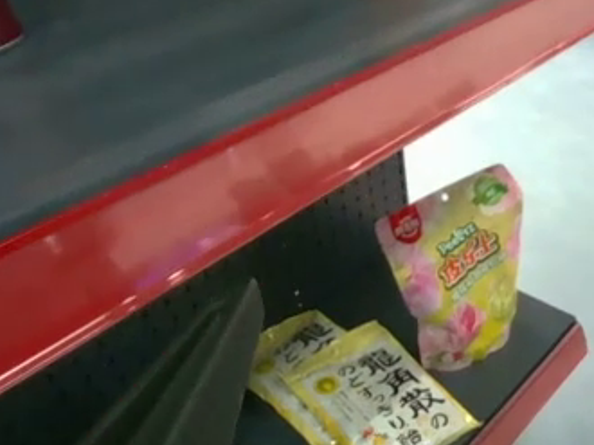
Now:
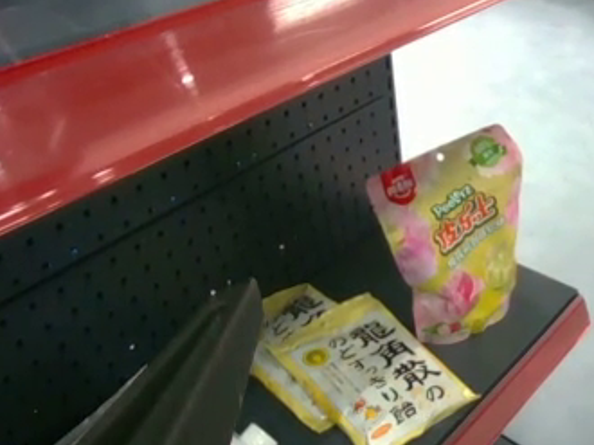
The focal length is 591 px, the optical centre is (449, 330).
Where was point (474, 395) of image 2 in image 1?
[476, 422]
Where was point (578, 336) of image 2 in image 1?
[576, 362]
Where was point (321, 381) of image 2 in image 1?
[331, 408]
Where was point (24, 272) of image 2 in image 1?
hidden
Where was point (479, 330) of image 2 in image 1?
[481, 357]
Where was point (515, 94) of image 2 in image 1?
[516, 105]
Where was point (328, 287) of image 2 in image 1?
[337, 314]
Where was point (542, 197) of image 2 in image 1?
[543, 209]
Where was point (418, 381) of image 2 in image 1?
[423, 408]
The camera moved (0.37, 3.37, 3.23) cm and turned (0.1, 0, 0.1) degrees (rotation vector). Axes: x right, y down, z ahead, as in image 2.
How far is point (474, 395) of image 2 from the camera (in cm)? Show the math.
Match in image 1: (476, 422)
Lens distortion: small
Without the rotation = (476, 422) rotated by (-0.1, 0, -0.1) degrees = (476, 423)
Shift in y = 423 - 395 = 28 px
Pixels from centre = 423 - 330 = 93 px
Depth = (focal length × move down - pixels from centre × move ahead) / shift = (591 × 3.37 - 93 × 3.23) / 28 = (1991.67 - 300.39) / 28 = 1691.28 / 28 = 60.4 cm
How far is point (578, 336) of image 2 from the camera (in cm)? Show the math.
Match in image 1: (576, 362)
Lens distortion: small
Without the rotation = (576, 362) rotated by (-0.1, 0, -0.1) degrees = (576, 363)
Shift in y = 363 - 336 = 27 px
Pixels from centre = 363 - 330 = 33 px
Depth = (focal length × move down - pixels from centre × move ahead) / shift = (591 × 3.37 - 33 × 3.23) / 27 = (1991.67 - 106.59) / 27 = 1885.08 / 27 = 69.8 cm
